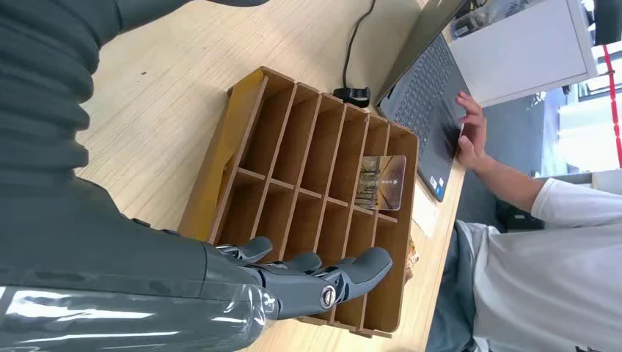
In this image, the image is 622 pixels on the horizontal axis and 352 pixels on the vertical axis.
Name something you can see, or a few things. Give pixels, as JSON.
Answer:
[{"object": "organizer", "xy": [271, 146]}]

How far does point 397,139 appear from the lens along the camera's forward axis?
1.320 feet

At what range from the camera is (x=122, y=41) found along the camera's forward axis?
0.303 meters
